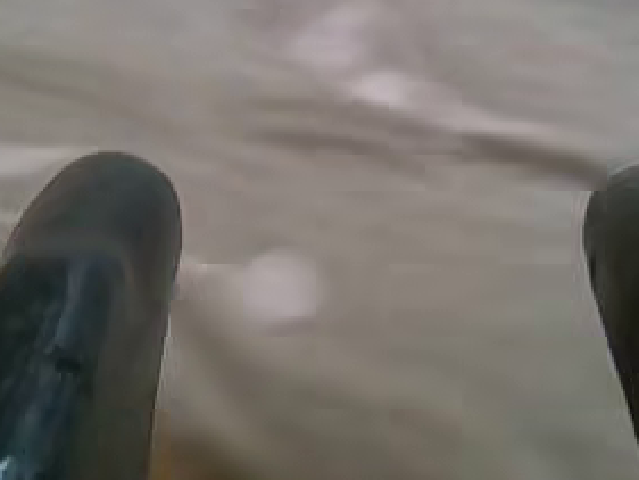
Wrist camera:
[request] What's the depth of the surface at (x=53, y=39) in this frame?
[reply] 26.3 centimeters
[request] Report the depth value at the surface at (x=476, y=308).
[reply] 24.8 centimeters
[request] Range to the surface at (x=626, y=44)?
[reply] 26.7 centimeters
